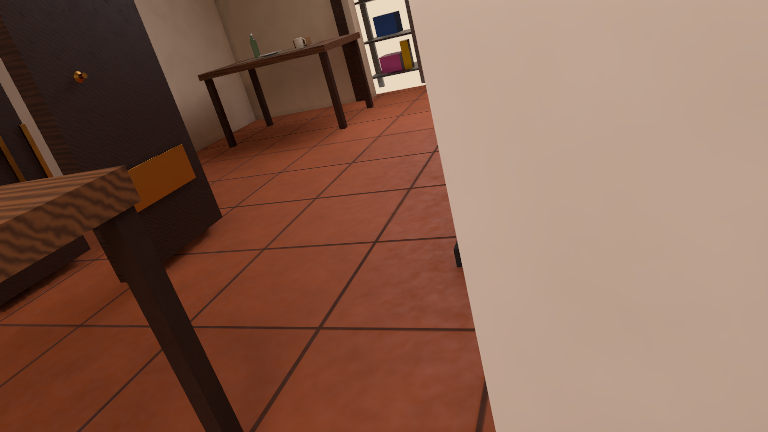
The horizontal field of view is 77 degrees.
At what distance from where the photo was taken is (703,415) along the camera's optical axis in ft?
0.803

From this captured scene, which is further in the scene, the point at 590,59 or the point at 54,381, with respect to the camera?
the point at 54,381

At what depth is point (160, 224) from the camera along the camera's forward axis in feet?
8.178

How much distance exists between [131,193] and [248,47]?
553.0 cm

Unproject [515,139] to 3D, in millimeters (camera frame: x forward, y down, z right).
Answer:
(211, -33, 57)

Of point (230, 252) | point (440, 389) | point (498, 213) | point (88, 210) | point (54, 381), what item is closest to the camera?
point (498, 213)

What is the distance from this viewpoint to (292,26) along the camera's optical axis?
5700 millimetres

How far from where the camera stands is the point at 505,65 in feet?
0.652

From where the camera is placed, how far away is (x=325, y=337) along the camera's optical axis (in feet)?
5.424

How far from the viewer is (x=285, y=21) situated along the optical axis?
569.9 cm

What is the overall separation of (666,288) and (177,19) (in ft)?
19.704

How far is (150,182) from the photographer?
2.429 meters

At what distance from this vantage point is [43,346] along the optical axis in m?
2.083

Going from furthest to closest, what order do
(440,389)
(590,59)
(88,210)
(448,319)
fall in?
(448,319), (440,389), (88,210), (590,59)

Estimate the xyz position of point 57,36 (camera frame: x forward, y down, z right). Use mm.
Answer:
(2067, -768, -1397)

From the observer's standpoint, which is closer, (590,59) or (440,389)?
(590,59)

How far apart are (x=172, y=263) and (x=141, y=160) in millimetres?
564

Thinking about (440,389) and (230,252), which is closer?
(440,389)

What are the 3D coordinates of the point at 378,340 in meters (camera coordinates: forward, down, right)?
(1.569, 0.404, -0.018)

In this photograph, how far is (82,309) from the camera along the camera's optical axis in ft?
7.648

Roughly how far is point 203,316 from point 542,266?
197.3 cm

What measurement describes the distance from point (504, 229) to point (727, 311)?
10.4 centimetres

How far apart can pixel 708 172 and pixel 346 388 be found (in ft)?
4.388
